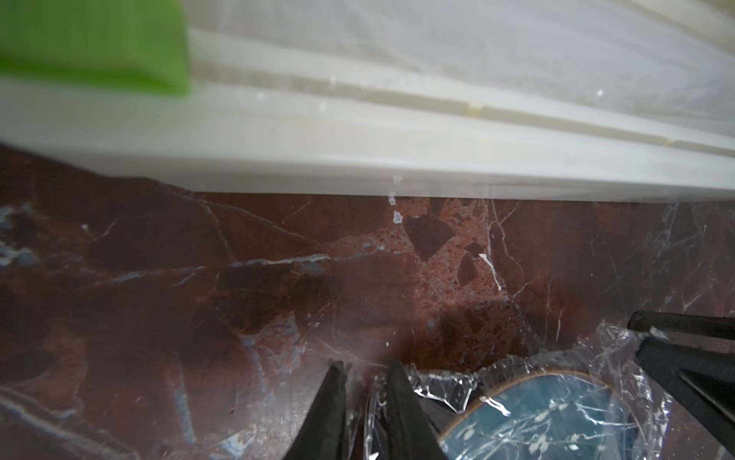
Depth to the point at [91, 326], please. I need it in millimeters. A rough figure will do.
Answer: 95
what is distance between the point at [105, 316] and the point at [221, 368]
I need it in millimeters. A rough figure will do.
Answer: 46
I'd like to know which is nearer the camera: the point at [105, 316] or the point at [452, 355].
Answer: point at [105, 316]
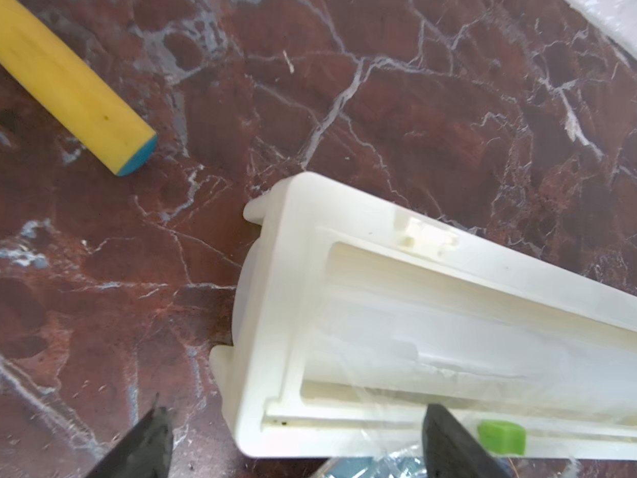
Depth to the point at [532, 263], please. I need it in millimeters. A rough figure will do.
Answer: 178
what is distance between the point at [143, 20] and the point at [88, 82]
I need it in millimeters. A rough figure will do.
Answer: 53
I'd like to know which is nearer the camera: the point at [143, 20] or the point at [258, 470].
Answer: point at [143, 20]
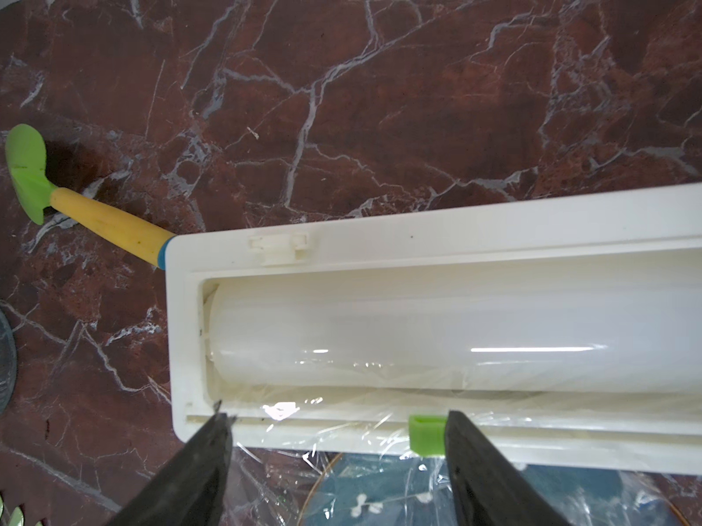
Depth to the point at [20, 290], please. I need it in millimeters. A rough figure will do.
Answer: 249
what is distance between the point at [519, 73] and the point at [585, 175]
I need it in millimeters. A rough figure will do.
Answer: 69
I'd like to know which is nearer the camera: the point at [585, 175] or the point at [48, 199].
Answer: point at [585, 175]
